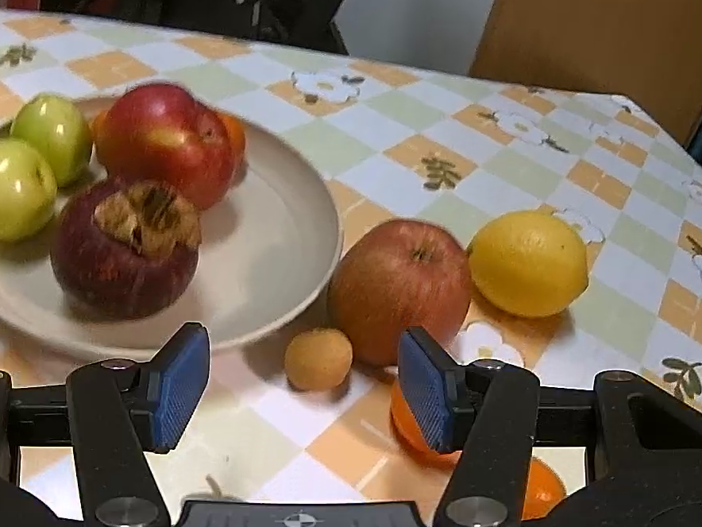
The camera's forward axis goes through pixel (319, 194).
Query: Estimate where the lemon is relative to the camera in 3D, returning x, y, z in centimeters with axes x right, y down, z forward.
Result: (11.0, 3.2, 27.1)
Query: camera frame is x right, y down, z forward. where is the dark mangosteen, in centimeters?
Result: (-6.2, 2.0, 20.6)
